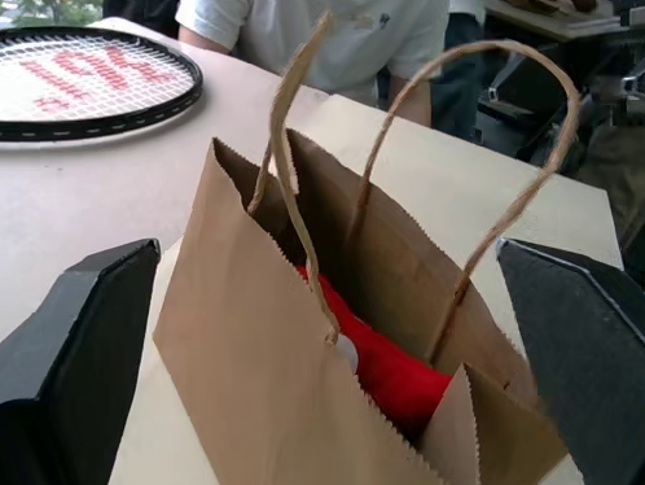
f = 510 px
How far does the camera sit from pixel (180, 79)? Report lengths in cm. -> 62.5 centimeters.
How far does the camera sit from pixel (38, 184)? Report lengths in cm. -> 41.5 centimeters.
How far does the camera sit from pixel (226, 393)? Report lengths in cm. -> 24.4 centimeters.
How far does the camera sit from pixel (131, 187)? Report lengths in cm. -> 44.5 centimeters.
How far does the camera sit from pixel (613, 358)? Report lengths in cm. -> 7.4 centimeters.
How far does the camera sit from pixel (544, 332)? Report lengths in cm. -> 9.3 centimeters.
